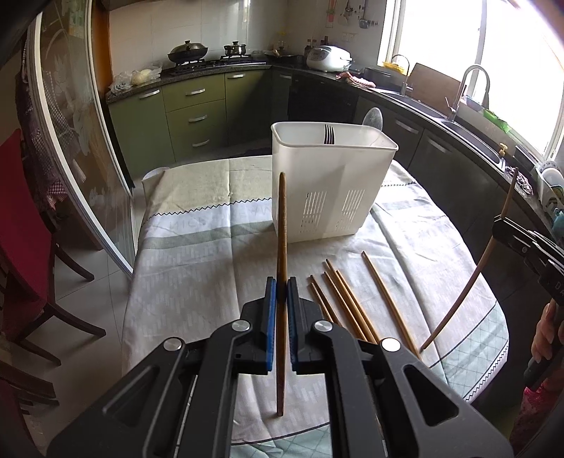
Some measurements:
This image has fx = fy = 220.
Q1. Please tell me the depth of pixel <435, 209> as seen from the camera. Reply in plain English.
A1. Pixel <435, 209> appears at a camera distance of 390 mm.

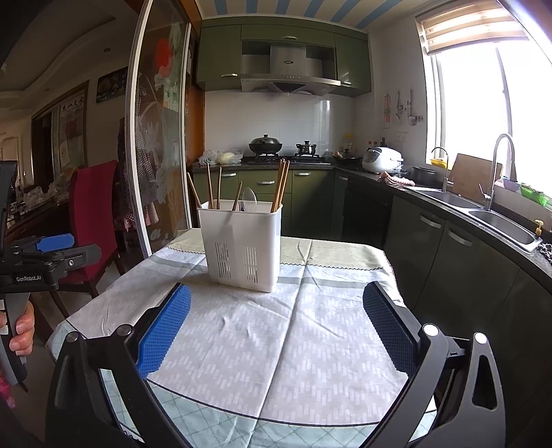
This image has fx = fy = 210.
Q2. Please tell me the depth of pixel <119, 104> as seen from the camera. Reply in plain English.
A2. Pixel <119, 104> appears at a camera distance of 1758 mm.

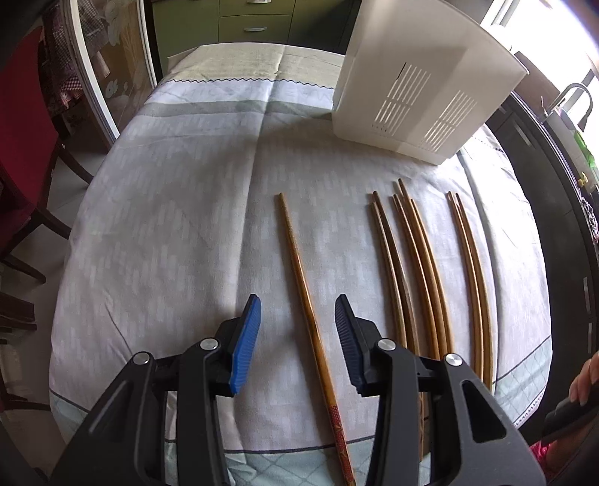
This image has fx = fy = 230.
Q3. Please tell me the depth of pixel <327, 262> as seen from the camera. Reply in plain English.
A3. Pixel <327, 262> appears at a camera distance of 150 mm.

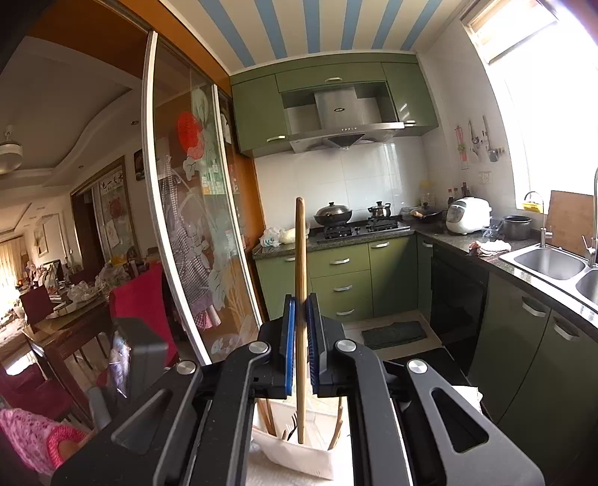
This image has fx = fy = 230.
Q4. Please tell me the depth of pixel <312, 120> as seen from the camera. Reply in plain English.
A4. Pixel <312, 120> appears at a camera distance of 1965 mm.

